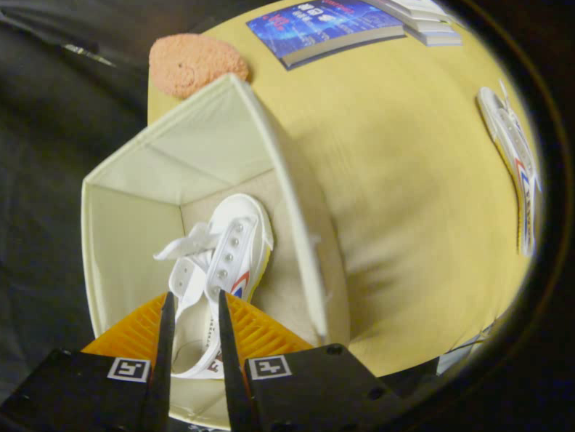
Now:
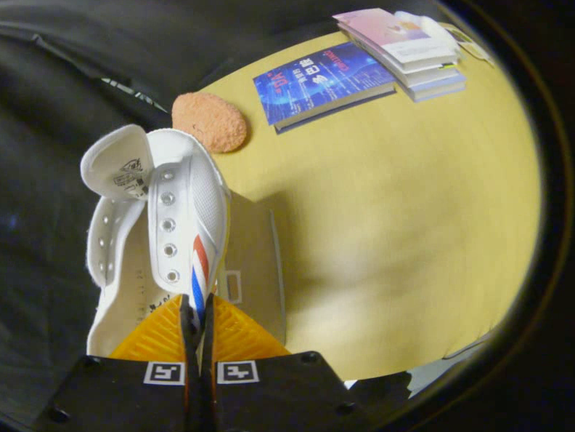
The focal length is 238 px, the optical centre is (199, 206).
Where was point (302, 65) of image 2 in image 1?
[301, 8]
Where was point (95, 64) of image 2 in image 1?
[58, 32]
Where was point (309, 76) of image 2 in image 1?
[314, 16]
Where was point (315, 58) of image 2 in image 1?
[314, 4]
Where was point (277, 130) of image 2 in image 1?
[287, 67]
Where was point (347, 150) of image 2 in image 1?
[380, 84]
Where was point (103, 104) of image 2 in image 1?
[65, 70]
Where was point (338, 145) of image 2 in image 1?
[367, 79]
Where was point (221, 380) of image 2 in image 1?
on the gripper
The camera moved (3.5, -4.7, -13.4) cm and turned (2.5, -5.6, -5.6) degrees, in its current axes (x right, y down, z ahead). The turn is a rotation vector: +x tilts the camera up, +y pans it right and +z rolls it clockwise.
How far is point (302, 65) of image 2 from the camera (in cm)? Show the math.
Match in image 1: (301, 8)
Lens distortion: too large to triangulate
Depth ≈ 37.1 cm
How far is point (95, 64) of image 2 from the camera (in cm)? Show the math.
Match in image 1: (58, 32)
Lens distortion: too large to triangulate
Depth ≈ 56.5 cm
